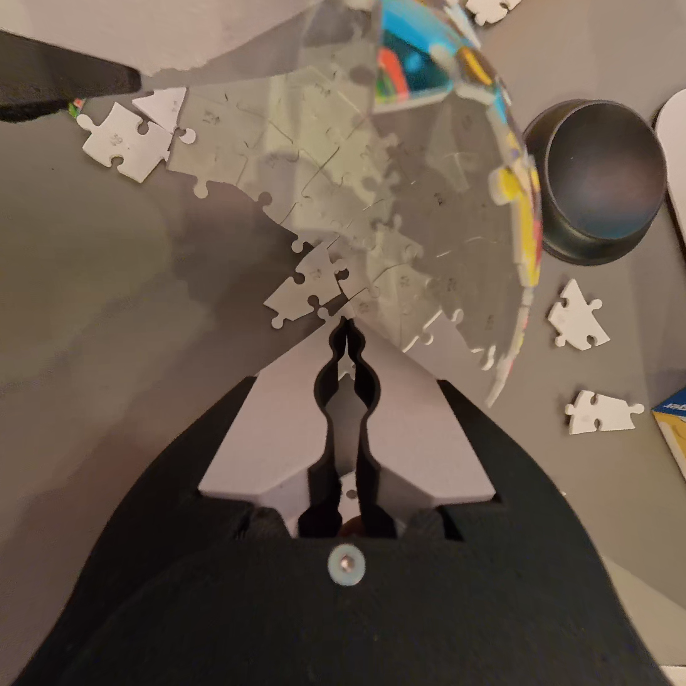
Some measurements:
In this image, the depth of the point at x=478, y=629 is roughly 42 mm.
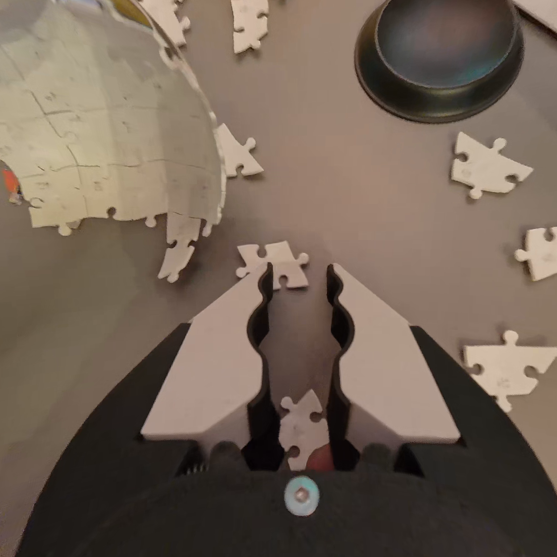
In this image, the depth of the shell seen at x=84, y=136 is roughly 168 mm.
